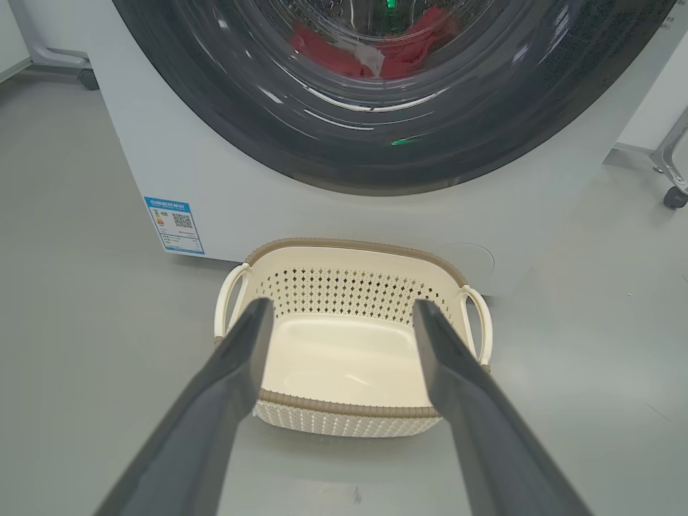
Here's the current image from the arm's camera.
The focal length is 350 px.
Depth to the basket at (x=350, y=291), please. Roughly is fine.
about 53 cm

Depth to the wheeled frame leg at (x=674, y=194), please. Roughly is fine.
about 91 cm

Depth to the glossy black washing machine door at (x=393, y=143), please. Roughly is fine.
about 37 cm

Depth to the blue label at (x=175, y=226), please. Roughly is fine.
about 55 cm

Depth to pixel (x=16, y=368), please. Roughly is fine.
about 46 cm

